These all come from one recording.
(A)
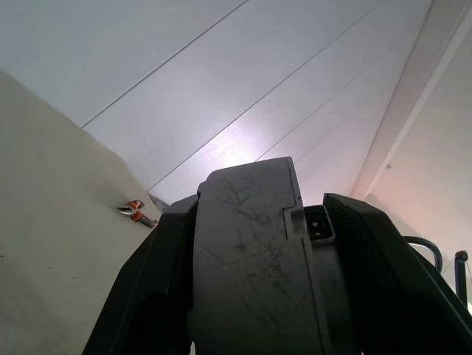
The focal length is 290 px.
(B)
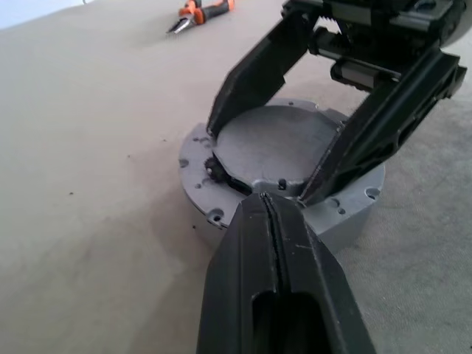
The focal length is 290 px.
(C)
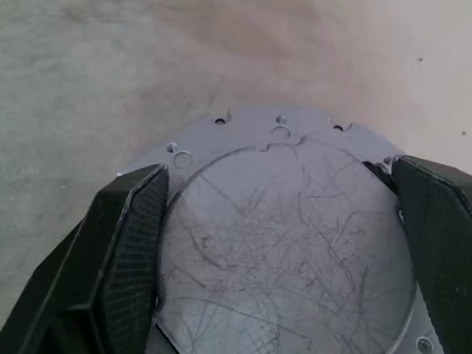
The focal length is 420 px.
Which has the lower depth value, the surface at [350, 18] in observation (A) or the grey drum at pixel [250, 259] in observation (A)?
the grey drum at pixel [250, 259] in observation (A)

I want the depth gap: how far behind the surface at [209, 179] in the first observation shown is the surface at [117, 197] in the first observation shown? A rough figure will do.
0.48 m

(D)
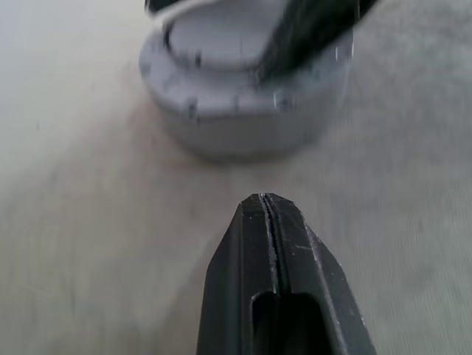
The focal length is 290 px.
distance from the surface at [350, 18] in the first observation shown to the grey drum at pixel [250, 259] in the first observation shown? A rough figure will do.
1.06 m

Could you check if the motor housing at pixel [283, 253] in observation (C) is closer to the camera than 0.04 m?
no

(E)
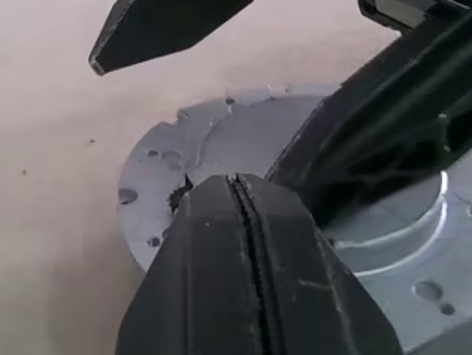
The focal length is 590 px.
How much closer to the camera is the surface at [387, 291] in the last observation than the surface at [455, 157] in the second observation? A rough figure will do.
0.05 m

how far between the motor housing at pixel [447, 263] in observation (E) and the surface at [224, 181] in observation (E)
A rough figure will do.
0.06 m

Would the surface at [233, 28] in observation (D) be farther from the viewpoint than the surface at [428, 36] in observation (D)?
no

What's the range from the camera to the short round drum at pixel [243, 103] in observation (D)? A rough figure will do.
0.10 m

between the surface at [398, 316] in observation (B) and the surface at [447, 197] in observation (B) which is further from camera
the surface at [447, 197] in observation (B)

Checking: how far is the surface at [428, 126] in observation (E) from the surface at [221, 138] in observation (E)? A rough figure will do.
0.06 m

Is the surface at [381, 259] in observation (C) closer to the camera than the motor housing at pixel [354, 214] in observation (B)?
yes

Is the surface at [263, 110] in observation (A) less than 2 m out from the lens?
yes

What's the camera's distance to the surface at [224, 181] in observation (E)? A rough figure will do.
0.09 m

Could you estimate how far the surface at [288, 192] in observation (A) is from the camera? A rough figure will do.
0.08 m

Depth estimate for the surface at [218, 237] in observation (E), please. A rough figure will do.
0.07 m

